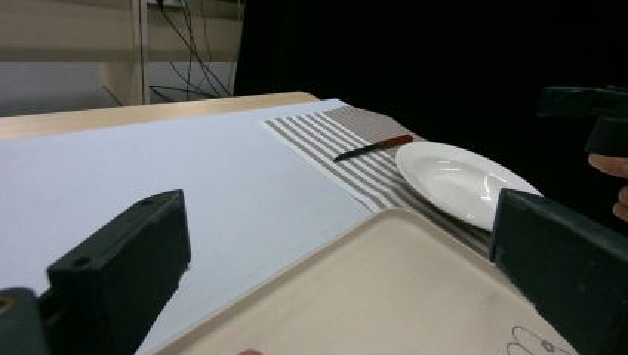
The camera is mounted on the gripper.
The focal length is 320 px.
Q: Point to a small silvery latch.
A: Small silvery latch not visible
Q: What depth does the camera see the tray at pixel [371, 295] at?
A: 27.5 centimeters
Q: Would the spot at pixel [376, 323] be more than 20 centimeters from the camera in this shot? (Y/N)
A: Y
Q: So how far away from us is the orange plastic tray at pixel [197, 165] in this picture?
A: Not in this picture
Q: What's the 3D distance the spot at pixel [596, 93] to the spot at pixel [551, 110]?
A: 3.2 centimeters
